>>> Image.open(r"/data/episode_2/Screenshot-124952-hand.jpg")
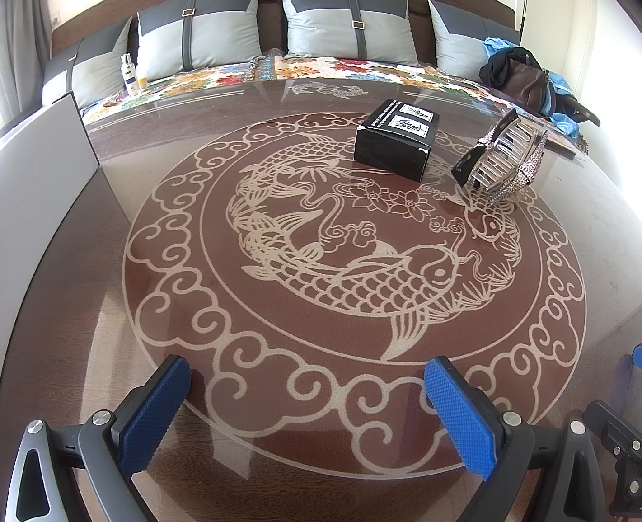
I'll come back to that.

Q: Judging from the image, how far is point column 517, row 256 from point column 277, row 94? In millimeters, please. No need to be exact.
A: approximately 349 mm
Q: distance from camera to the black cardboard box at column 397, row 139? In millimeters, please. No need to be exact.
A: approximately 184 mm
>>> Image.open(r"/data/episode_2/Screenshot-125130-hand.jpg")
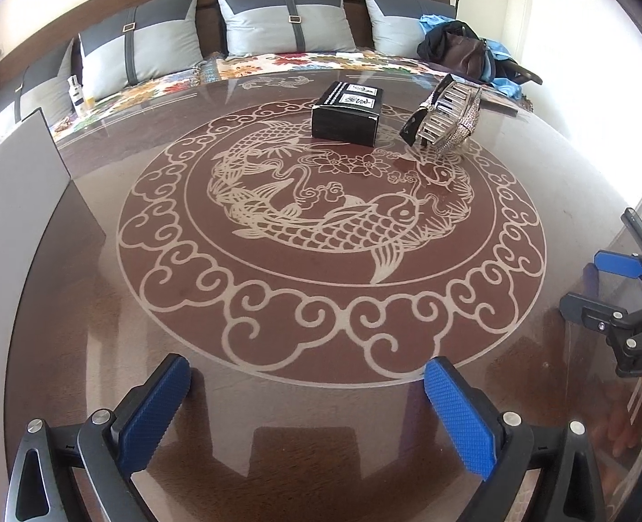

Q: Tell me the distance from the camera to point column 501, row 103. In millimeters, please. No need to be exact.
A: approximately 431 mm
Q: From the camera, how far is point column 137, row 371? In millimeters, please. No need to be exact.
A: approximately 103 mm
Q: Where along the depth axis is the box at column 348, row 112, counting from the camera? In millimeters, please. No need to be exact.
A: approximately 209 mm
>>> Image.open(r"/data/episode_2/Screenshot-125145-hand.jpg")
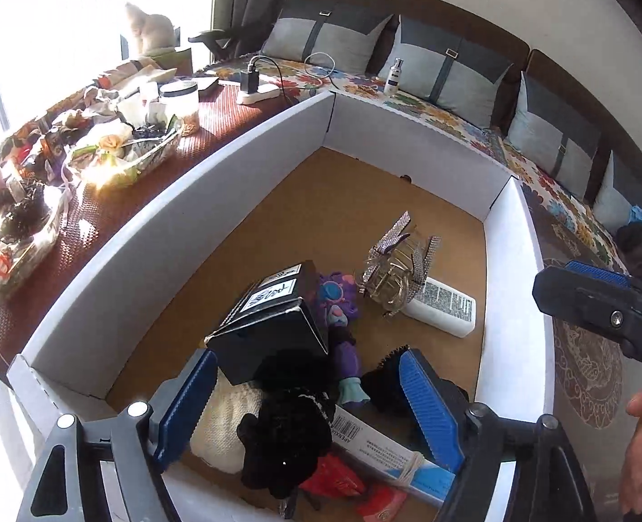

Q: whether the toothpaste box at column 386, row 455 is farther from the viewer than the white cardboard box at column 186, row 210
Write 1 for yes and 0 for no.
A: 0
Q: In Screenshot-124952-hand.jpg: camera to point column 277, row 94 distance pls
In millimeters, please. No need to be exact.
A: approximately 339 mm
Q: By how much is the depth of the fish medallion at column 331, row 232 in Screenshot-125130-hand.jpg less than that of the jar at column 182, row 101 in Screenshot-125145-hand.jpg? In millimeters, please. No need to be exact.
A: 299 mm
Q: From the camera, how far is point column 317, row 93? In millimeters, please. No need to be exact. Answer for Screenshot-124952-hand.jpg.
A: approximately 344 mm
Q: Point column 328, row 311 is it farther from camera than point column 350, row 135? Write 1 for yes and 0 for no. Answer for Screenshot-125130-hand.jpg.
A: 0
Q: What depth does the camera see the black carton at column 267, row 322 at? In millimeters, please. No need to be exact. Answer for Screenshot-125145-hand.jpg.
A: approximately 139 mm
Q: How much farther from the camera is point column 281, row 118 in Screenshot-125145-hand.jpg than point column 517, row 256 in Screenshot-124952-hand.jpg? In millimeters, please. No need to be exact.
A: 108 mm
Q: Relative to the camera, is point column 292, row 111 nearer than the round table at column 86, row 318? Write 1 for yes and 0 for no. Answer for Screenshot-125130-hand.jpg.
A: 0
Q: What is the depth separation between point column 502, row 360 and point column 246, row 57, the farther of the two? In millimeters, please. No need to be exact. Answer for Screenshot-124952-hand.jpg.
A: approximately 739 mm
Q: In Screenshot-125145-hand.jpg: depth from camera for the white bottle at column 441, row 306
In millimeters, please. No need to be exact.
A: approximately 255 mm
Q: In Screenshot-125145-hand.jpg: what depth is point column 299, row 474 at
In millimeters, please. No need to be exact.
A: approximately 111 mm
